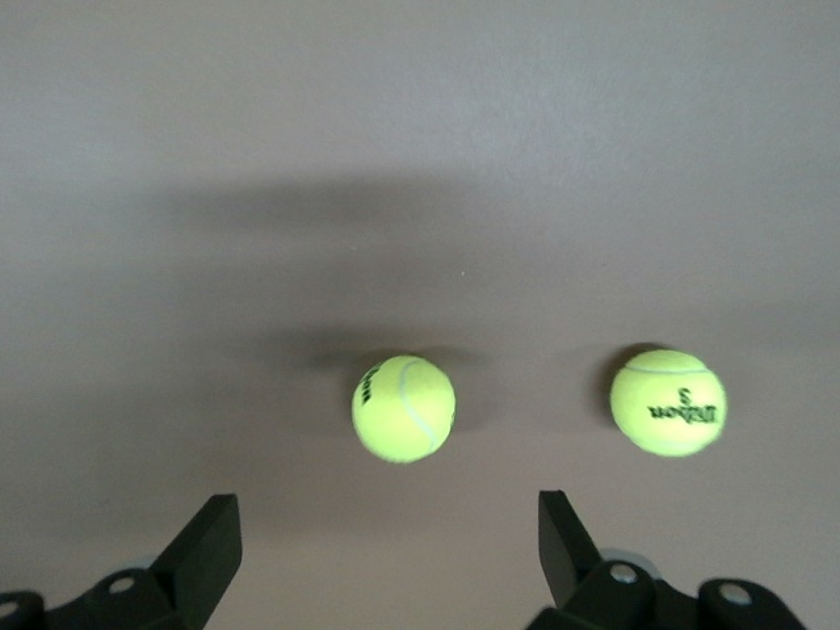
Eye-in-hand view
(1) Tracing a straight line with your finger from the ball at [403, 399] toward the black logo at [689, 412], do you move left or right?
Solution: right
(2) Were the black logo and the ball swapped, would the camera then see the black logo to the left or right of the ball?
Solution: left
